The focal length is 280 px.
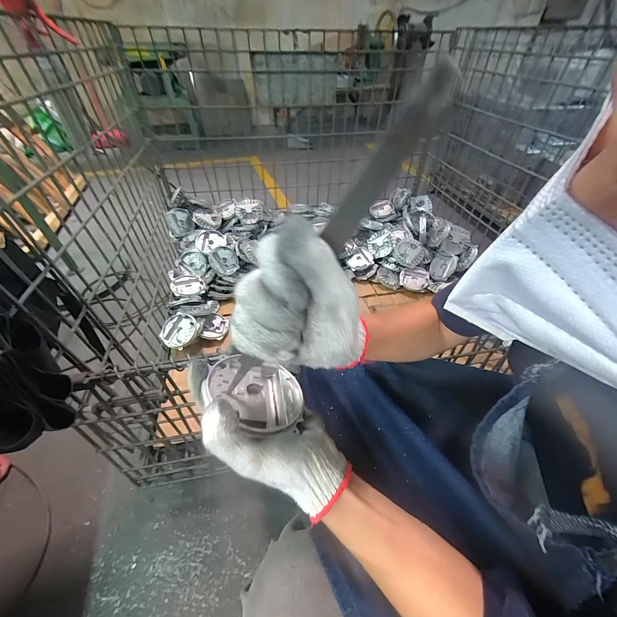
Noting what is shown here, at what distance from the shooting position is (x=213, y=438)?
0.748ft

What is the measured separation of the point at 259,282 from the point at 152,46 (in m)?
1.499

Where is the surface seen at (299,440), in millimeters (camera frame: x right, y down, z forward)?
(-9, 126, 262)

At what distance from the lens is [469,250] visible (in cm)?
100.2

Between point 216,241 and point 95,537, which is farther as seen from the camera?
point 216,241

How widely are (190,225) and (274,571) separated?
1.168m

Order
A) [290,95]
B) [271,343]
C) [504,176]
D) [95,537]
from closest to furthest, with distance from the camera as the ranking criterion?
[271,343]
[95,537]
[290,95]
[504,176]

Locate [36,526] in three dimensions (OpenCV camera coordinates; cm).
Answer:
(-65.0, 52.0, 65.7)

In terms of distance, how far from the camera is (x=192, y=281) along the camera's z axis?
1.005 meters

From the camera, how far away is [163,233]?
1.072 m

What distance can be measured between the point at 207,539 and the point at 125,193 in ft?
3.087

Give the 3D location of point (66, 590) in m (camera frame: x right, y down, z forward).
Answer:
(-0.529, 0.617, 0.602)

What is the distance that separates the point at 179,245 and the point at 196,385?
40.04 inches

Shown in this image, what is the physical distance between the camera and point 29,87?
1.659 feet

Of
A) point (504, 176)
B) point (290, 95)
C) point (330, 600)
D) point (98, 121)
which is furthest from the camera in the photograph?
point (504, 176)

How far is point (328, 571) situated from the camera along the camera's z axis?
25.9 cm

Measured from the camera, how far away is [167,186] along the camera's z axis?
1213 mm

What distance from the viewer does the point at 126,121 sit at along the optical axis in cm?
92.0

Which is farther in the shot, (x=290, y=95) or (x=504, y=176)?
(x=504, y=176)

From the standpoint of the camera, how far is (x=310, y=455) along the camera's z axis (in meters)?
0.257

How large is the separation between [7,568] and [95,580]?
0.643 feet

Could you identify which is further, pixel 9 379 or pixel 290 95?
pixel 290 95

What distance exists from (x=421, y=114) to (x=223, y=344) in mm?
1217
